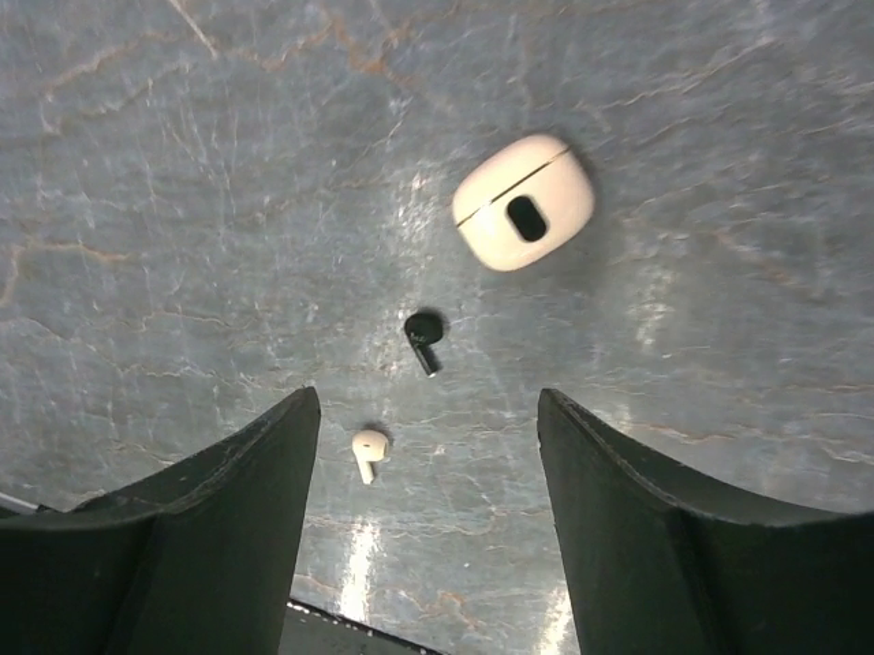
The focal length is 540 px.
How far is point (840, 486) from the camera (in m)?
0.226
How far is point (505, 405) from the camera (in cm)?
25.4
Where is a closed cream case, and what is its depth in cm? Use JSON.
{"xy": [525, 204], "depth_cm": 20.7}
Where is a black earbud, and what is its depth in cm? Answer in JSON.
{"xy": [424, 333], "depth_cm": 24.7}
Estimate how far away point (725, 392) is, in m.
0.229
